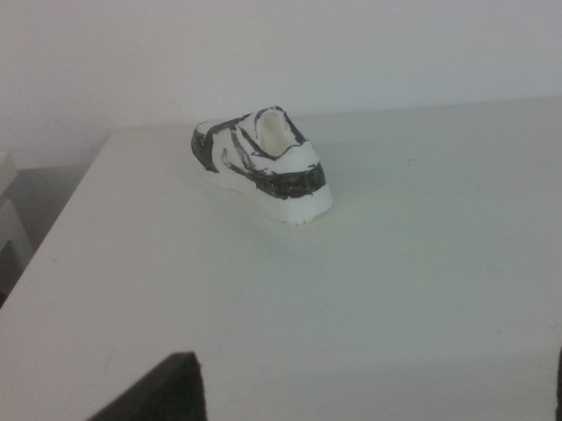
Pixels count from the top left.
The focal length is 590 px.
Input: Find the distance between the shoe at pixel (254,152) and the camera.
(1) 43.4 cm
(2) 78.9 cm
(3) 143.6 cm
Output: 1
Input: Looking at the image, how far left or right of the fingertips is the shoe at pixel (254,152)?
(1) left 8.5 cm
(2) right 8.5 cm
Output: 1
